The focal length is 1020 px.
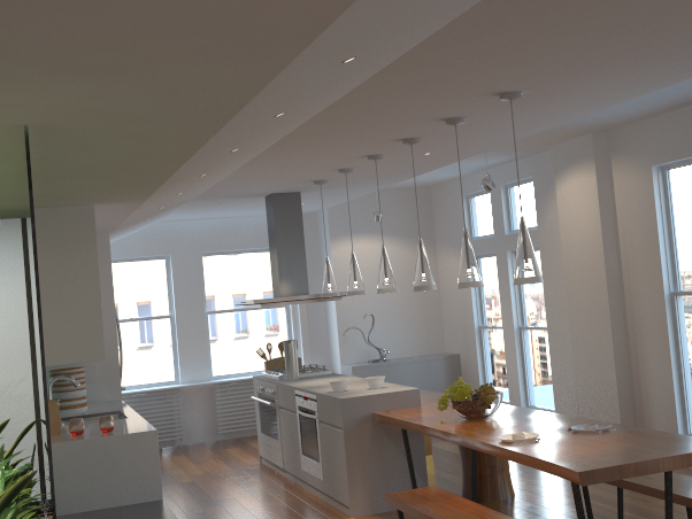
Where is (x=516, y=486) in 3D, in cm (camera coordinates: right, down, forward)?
(128, 171, 764)

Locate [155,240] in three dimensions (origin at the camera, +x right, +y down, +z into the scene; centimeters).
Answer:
(-215, -22, 1169)

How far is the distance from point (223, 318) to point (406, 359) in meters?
2.20

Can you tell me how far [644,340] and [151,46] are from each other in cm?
627

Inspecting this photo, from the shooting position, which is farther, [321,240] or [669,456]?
[321,240]

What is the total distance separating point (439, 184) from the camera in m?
11.8

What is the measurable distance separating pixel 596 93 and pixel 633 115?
2318 mm

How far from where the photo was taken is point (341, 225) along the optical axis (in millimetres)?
11782

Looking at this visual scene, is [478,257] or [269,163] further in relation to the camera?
[478,257]

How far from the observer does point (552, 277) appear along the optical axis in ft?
31.1

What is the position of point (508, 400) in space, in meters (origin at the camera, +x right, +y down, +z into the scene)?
(1.72, 1.49, 10.74)

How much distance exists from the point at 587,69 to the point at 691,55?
1.55 ft

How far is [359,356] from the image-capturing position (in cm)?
1177

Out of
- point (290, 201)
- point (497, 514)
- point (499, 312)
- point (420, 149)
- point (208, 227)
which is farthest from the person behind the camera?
point (208, 227)

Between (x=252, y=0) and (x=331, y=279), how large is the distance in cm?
633

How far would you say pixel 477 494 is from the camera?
7235 millimetres

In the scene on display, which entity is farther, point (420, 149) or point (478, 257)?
point (478, 257)

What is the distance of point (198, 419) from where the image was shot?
1173 cm

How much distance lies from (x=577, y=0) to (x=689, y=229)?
4536 mm

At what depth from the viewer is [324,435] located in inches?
301

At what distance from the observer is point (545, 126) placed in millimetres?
6529

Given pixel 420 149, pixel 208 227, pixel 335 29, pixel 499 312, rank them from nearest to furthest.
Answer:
1. pixel 335 29
2. pixel 420 149
3. pixel 499 312
4. pixel 208 227

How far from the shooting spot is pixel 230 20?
247 centimetres
